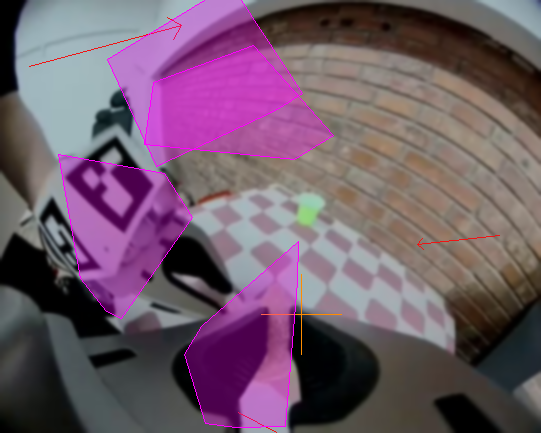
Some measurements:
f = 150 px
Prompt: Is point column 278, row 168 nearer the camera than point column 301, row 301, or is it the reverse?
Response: Point column 301, row 301

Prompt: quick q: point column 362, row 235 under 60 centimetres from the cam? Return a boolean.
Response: True

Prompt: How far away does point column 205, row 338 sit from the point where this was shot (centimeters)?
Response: Approximately 5.3 centimetres

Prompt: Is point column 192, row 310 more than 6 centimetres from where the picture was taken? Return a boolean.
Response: True

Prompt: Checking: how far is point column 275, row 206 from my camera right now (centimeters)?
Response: Approximately 51.0 centimetres

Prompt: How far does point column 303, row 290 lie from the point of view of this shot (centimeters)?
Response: Approximately 28.0 centimetres

